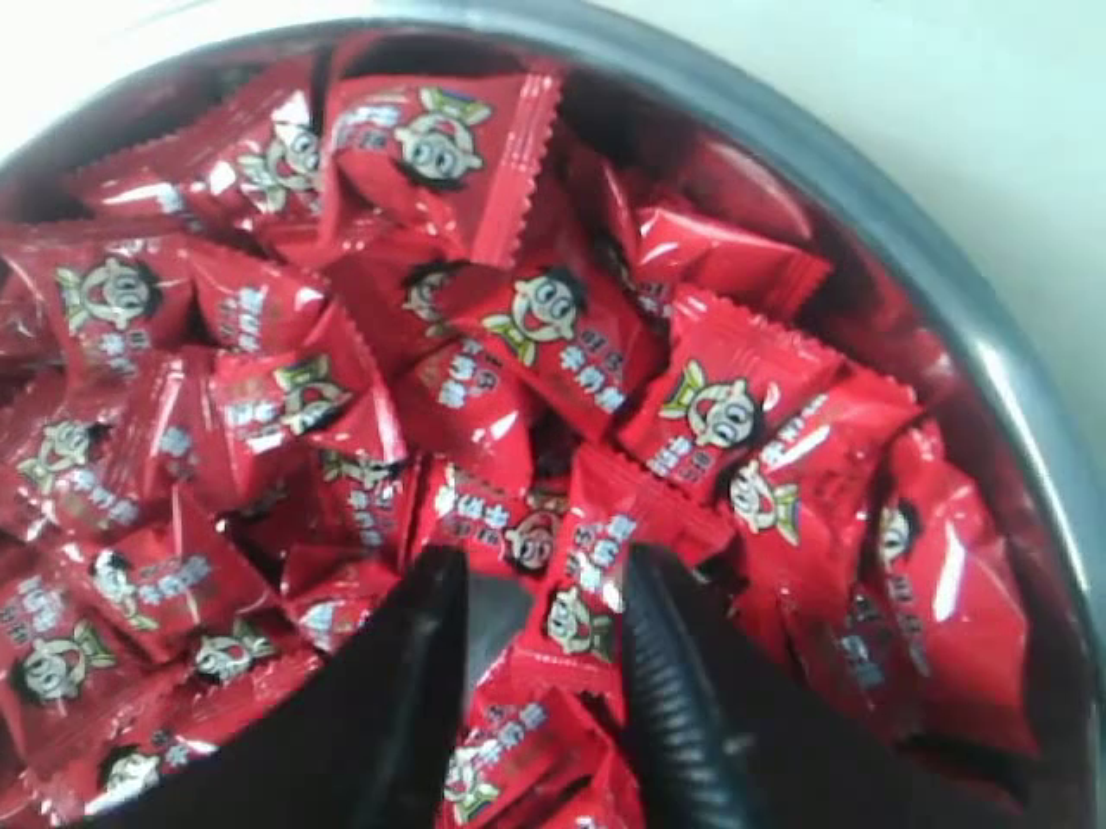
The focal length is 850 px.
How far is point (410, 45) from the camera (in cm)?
13.4
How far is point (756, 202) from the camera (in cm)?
13.2
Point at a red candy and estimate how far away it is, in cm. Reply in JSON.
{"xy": [743, 372], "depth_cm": 13.5}
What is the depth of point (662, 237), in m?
0.137
